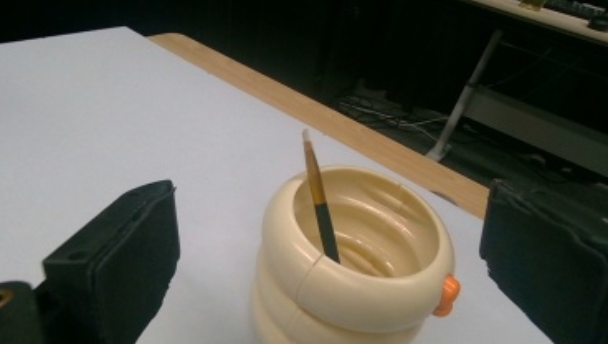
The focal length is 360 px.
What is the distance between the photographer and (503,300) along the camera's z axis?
0.29 meters

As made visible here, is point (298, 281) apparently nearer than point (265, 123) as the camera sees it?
Yes

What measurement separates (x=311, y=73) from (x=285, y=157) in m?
1.28

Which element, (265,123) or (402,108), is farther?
(402,108)

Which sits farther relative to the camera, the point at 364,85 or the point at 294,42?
the point at 364,85

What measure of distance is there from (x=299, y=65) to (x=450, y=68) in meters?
0.82

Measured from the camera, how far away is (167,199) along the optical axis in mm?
86

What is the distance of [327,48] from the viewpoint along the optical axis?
1.56 m

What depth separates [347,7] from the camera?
1.45 m

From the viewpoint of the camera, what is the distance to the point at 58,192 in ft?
0.94

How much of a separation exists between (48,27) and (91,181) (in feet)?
3.63

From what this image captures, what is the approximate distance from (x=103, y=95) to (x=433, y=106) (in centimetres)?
188.1

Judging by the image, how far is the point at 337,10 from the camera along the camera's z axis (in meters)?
1.45

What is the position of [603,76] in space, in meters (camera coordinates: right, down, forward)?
(1.144, -0.363, 1.386)

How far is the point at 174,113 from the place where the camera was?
40.8 cm

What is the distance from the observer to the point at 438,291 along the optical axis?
0.17 meters

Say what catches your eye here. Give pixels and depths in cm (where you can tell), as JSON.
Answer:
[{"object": "orange knob", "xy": [446, 295], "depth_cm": 17.0}, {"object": "pencil", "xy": [319, 200]}]

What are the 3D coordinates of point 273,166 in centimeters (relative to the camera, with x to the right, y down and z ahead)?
(-3.1, -0.6, 36.9)
